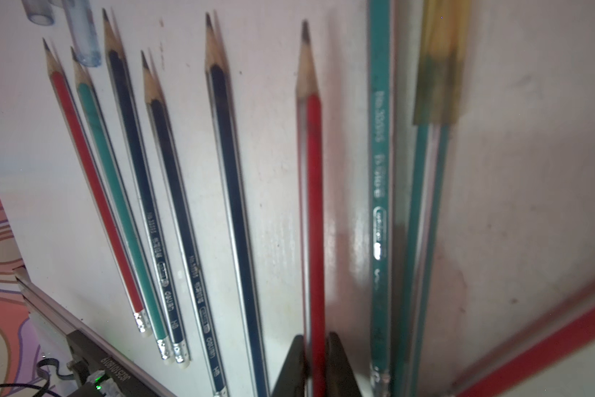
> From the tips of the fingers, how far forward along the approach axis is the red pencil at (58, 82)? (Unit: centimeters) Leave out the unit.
10.3
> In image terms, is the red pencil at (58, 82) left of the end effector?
yes
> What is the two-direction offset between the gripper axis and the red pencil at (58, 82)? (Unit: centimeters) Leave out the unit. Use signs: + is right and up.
(-16.3, 8.7)
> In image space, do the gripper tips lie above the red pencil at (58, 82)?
no
